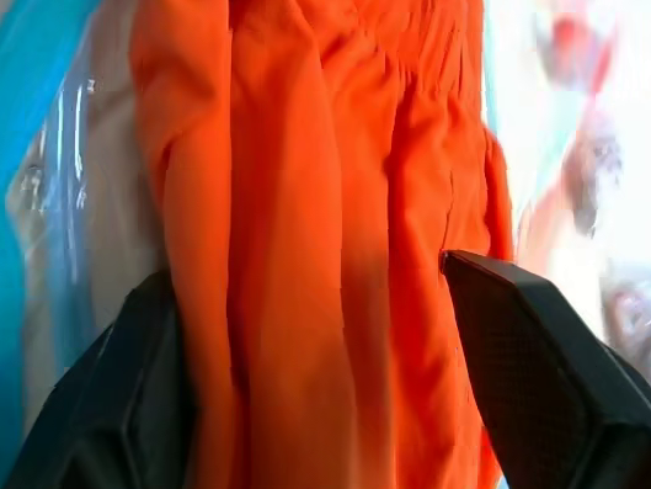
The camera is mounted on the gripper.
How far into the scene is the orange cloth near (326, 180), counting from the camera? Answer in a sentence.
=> That's 9.1 centimetres.
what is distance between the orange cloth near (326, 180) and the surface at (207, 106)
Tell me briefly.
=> About 2.5 centimetres, straight-line.
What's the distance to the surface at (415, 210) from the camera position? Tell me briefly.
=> Looks like 12.6 centimetres.
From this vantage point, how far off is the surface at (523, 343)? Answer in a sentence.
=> The depth is 7.5 centimetres.
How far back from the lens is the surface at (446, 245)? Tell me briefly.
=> 14.2 centimetres or so.
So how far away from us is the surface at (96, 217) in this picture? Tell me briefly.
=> Close to 8.9 centimetres.
